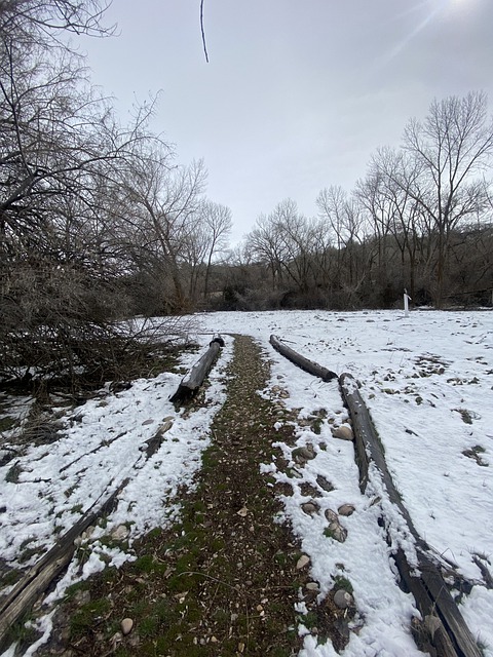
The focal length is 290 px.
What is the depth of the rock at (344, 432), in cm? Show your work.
Opposite edges: (331, 432), (353, 433)
Physical size ~ 26.4 cm
Size in pixels = sqrt((353 - 331)**2 + (433 - 432)**2) = 22 px
Depth = focal length * physical size / size in pixels = 290 * 26.4 / 22 = 348.0 cm
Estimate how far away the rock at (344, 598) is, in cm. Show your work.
Opposite edges: (342, 589), (342, 609)
Physical size ~ 12.4 cm
Size in pixels = 609 - 589 = 20 px
Depth = focal length * physical size / size in pixels = 290 * 12.4 / 20 = 179.8 cm
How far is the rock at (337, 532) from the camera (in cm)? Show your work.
Opposite edges: (328, 526), (346, 538)
Physical size ~ 16.8 cm
Size in pixels = sqrt((346 - 328)**2 + (538 - 526)**2) = 22 px
Depth = focal length * physical size / size in pixels = 290 * 16.8 / 22 = 221.5 cm
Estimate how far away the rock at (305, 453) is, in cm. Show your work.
Opposite edges: (293, 450), (315, 455)
Physical size ~ 26.3 cm
Size in pixels = sqrt((315 - 293)**2 + (455 - 450)**2) = 23 px
Depth = focal length * physical size / size in pixels = 290 * 26.3 / 23 = 331.6 cm
